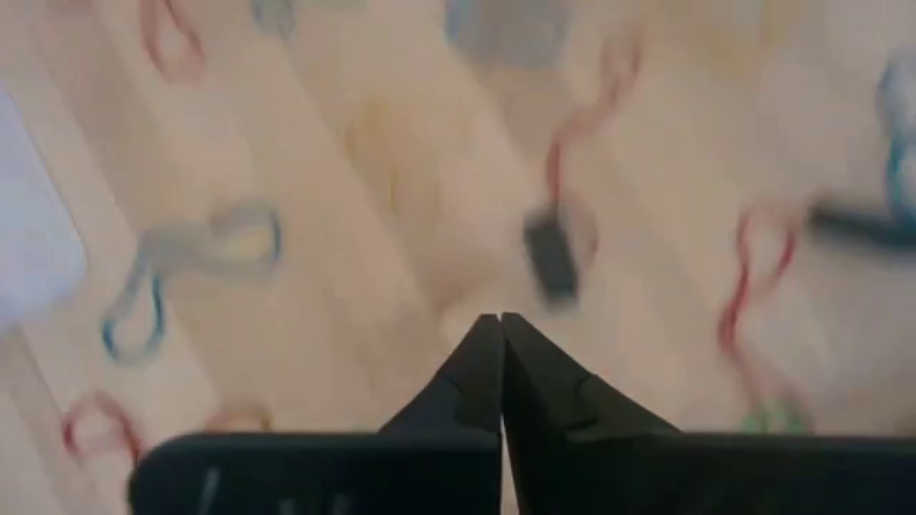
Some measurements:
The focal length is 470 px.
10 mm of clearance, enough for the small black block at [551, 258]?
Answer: No
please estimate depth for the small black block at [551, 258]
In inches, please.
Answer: 10.6 in
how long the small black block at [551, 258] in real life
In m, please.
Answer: 0.052 m
